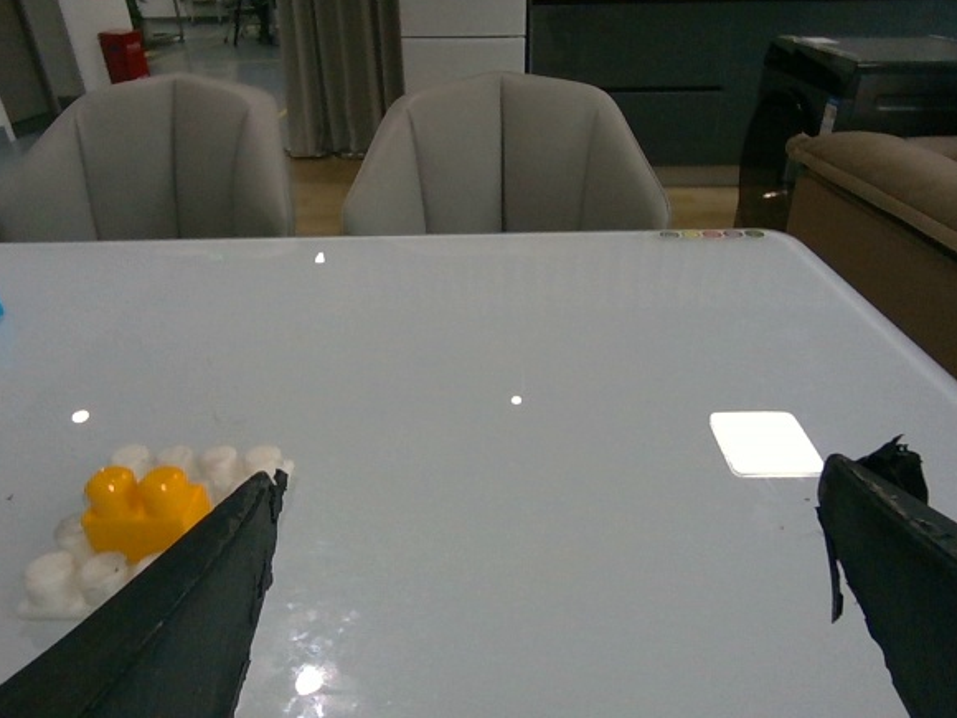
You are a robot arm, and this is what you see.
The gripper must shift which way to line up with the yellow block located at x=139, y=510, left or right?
left

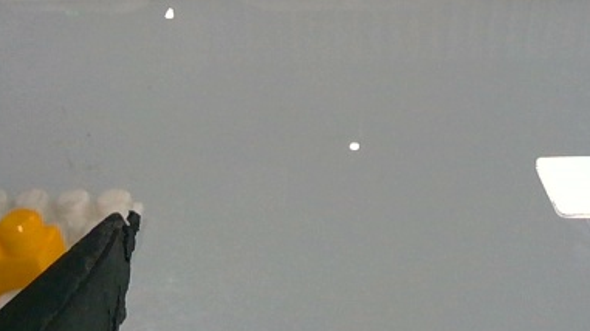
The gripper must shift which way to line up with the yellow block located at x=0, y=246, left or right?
left

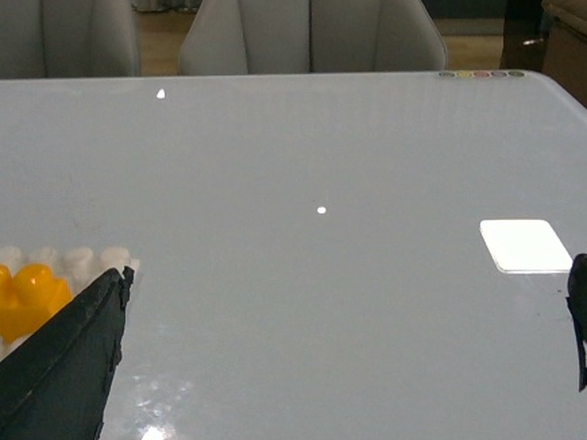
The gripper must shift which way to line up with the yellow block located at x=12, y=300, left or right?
left

